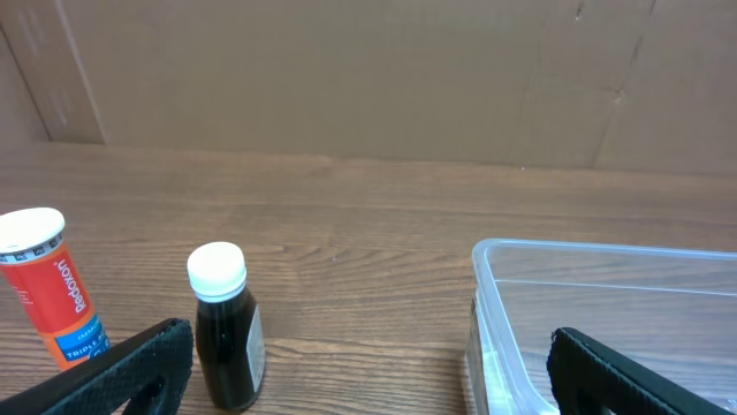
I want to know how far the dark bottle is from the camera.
212mm
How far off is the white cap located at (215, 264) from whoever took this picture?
206mm
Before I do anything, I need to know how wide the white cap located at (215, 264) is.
29mm
